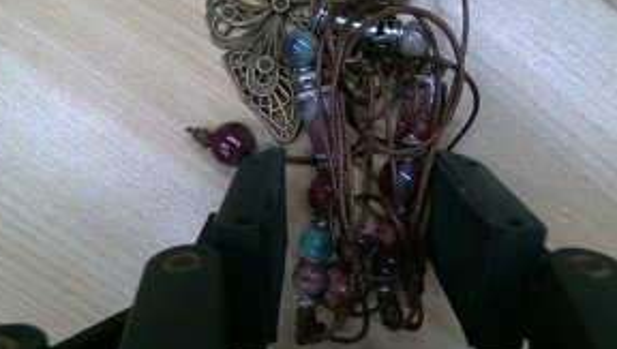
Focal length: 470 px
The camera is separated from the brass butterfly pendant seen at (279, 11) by 108 mm.
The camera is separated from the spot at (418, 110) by 106 mm.
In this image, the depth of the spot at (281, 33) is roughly 108 mm.
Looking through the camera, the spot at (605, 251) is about 110 mm away.
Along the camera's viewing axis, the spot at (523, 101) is 109 mm out.
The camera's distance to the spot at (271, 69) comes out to 109 mm.
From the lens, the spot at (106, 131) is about 113 mm away.
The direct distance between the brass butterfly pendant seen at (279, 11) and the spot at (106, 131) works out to 50 mm.
